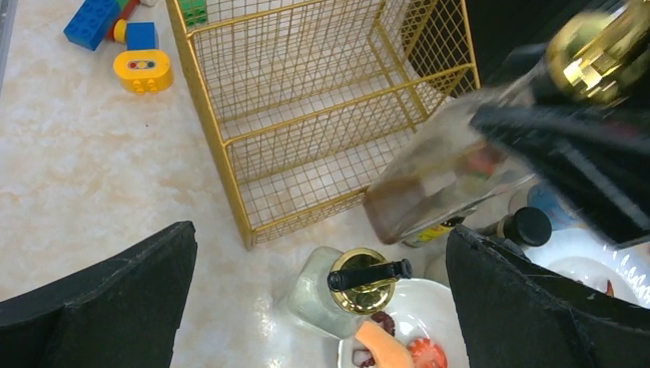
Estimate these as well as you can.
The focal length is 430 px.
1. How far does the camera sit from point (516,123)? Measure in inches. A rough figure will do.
about 7 inches
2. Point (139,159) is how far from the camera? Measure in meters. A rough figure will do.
about 0.49 meters
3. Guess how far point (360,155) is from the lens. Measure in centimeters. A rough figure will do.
about 54 centimeters
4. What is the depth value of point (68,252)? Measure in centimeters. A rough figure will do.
about 45 centimeters
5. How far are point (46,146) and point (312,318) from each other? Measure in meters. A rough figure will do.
about 0.38 meters
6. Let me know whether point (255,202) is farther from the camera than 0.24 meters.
yes
